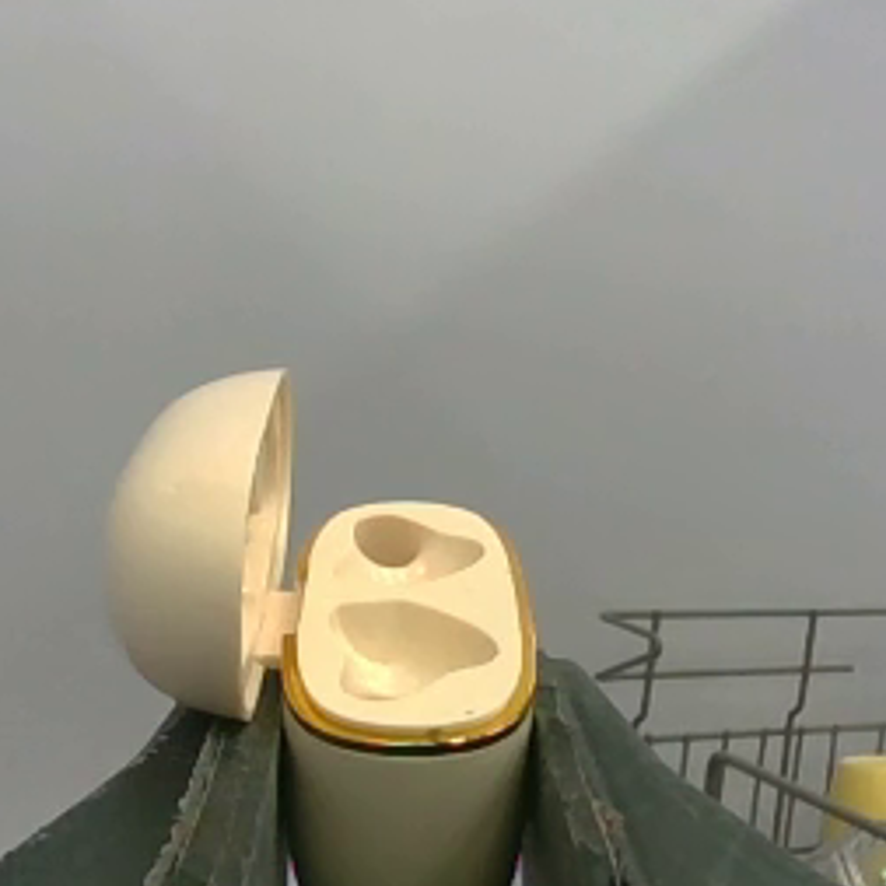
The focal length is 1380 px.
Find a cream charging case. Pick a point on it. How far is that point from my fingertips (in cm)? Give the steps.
Where the fingertips would meet: pixel (410, 687), depth ≈ 14.9 cm
Cream charging case: pixel (404, 642), depth ≈ 12.6 cm
Forward = object depth − fingertip depth = 12.6 − 14.9 = -2.3 cm
Right of the fingertips ≈ 0.0 cm
Down from the fingertips ≈ -0.7 cm
Straight-line distance = √(forward² + right² + down²) = √((-2.3)² + 0.0² + (-0.7)²) = 2.4 cm
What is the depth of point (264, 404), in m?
0.12
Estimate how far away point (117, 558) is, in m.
0.11
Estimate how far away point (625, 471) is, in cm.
84.4
